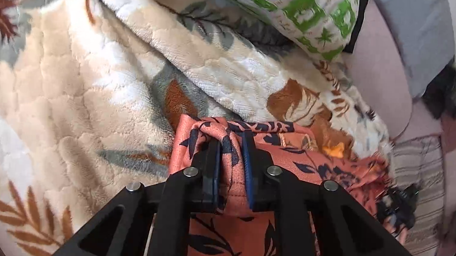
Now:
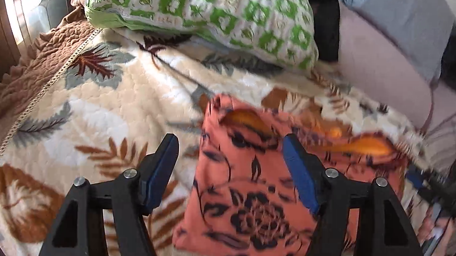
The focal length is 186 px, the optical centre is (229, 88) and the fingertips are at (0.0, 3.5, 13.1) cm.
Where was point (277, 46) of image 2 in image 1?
[313, 20]
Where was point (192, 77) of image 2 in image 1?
[158, 45]
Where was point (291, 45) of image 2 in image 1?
[331, 25]
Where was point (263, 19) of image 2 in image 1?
out of view
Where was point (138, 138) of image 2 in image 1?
[51, 192]
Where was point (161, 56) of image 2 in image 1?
out of view
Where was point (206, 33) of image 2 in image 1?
out of view
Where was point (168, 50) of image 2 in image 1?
out of view
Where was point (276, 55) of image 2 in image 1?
[304, 31]
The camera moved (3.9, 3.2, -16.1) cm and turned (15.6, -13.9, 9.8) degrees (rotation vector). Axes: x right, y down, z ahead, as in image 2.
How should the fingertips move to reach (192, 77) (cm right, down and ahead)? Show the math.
Same point in image 1: (158, 45)
Lens distortion: small
With the camera's turn undone = (158, 45) rotated by (-15.6, 13.9, -9.8) degrees = (205, 105)
Shift in y = 105 - 77 = 28 px
Pixels from centre = 105 - 88 = 17 px
Depth = (focal length · move down - pixels from centre · move ahead) / shift = (186 · 3.2 - 17 · (-16.1)) / 28 = (595.2 - (-273.7)) / 28 = 868.9 / 28 = 31.0 cm
Right of the camera = (x - centre x) · depth / focal length = (192 - 229) · 31.0 / 186 = -6.2 cm
Down from the camera = (y - centre y) · depth / focal length = (77 - 88) · 31.0 / 186 = -1.8 cm
Offset = (right, down, depth) - fingertips = (-6.2, -1.8, 31.0) - (0.0, 3.5, 13.1) = (-6.2, -5.3, 17.9) cm
Between the fingers? no
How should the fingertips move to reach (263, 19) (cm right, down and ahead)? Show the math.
Same point in image 1: out of view, so can't triangulate
Estimated depth ≈ 31.3 cm
Right of the camera ≈ 6.0 cm
Down from the camera ≈ -12.3 cm
Offset = (right, down, depth) - fingertips = (6.0, -12.3, 31.3) - (0.0, 3.5, 13.1) = (6.0, -15.8, 18.2) cm
Between the fingers? no
